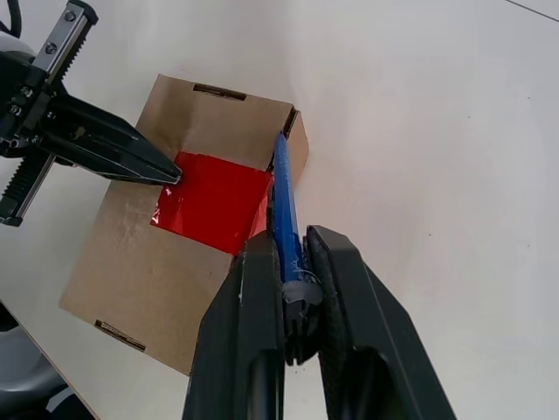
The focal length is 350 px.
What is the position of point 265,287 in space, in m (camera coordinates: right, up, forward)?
(-0.002, -0.016, 0.067)

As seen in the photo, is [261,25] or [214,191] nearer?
[214,191]

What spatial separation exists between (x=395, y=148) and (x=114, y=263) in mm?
184

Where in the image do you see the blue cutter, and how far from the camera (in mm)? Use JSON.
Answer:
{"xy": [284, 206], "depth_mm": 100}

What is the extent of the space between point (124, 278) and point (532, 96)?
26.7 cm

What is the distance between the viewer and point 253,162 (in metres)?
0.169

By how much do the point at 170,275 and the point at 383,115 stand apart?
17.3cm

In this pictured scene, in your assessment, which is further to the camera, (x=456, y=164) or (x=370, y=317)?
(x=456, y=164)

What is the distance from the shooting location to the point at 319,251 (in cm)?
8.1

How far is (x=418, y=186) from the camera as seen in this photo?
0.735ft

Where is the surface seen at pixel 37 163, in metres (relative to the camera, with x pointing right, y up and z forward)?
(-0.117, 0.021, 0.170)

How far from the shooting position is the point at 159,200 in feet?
0.575

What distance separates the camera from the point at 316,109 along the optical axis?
250 mm

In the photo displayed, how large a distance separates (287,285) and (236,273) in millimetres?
11

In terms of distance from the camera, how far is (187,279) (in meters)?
0.160

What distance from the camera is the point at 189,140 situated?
0.182m

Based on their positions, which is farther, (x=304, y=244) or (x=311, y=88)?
(x=311, y=88)

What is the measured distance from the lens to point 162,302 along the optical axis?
160 millimetres
